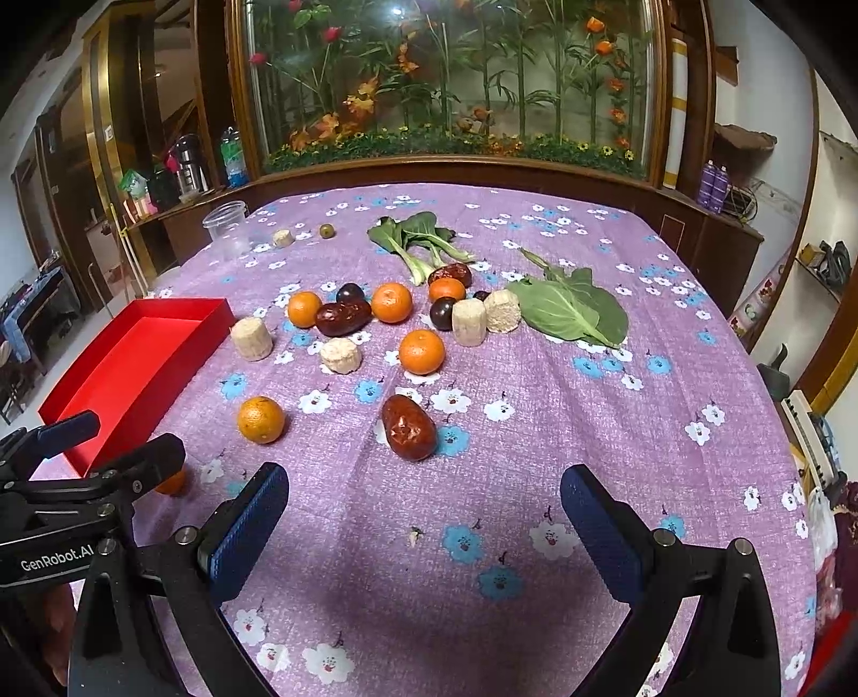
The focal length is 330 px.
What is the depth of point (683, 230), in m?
0.97
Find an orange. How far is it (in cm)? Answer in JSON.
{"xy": [421, 351], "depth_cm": 23.8}
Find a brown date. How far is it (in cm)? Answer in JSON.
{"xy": [409, 429], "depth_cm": 18.5}
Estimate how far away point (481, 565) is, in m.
0.15
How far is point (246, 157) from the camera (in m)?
1.15
